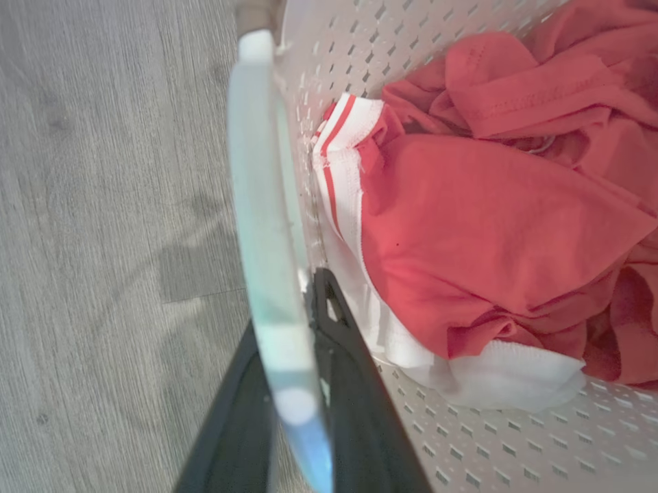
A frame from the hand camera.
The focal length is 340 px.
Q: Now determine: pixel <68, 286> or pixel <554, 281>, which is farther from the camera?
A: Pixel <68, 286>
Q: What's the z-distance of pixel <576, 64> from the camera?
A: 150 millimetres
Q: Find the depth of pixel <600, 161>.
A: 165 millimetres
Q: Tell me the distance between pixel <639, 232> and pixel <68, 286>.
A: 384 millimetres
